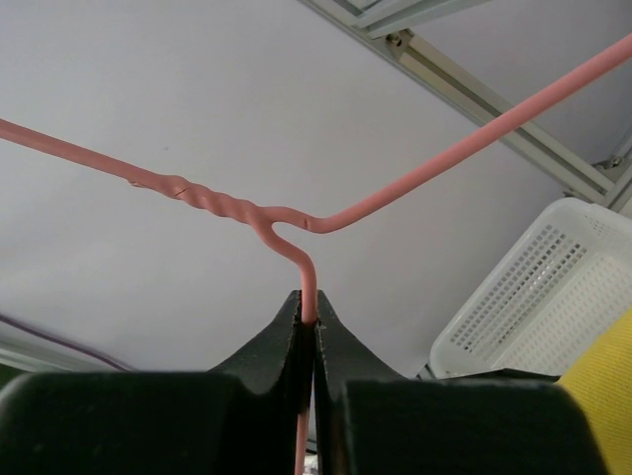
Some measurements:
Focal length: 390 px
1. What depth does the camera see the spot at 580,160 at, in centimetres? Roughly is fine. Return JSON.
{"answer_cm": 56}
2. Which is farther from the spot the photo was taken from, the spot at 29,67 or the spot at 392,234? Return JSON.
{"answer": "spot at 392,234"}
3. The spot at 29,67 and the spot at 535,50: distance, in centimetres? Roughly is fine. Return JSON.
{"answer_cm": 75}
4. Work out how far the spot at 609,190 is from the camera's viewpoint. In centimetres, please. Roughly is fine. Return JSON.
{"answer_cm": 59}
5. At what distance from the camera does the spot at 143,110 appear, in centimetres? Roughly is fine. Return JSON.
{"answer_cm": 57}
